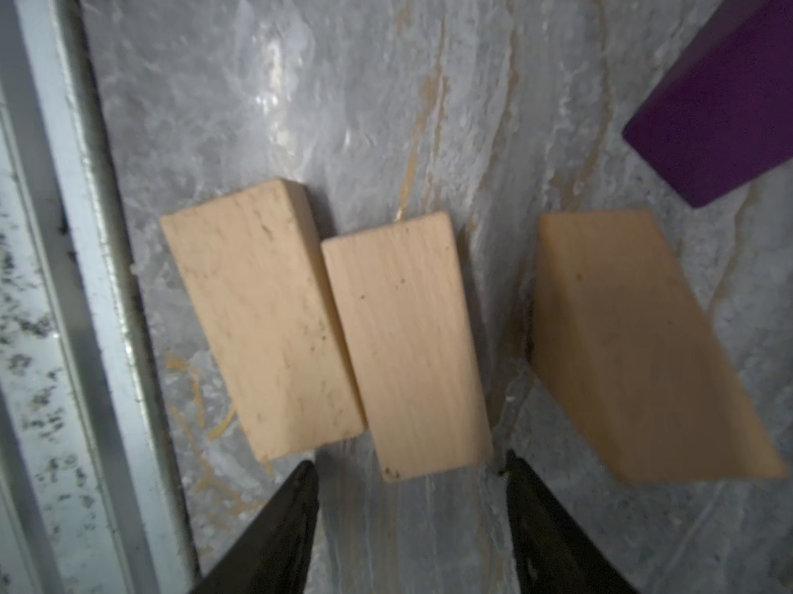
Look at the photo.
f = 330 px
1. Say how the jaws should travel, in their own frame, to arrive at the plain wood block at pixel (391, 267).
(A) 0.2 in to the left, 2.3 in up, 0.2 in forward (B) 0.2 in to the left, 2.3 in down, 0.2 in forward
(A) 0.2 in to the left, 2.3 in up, 0.2 in forward
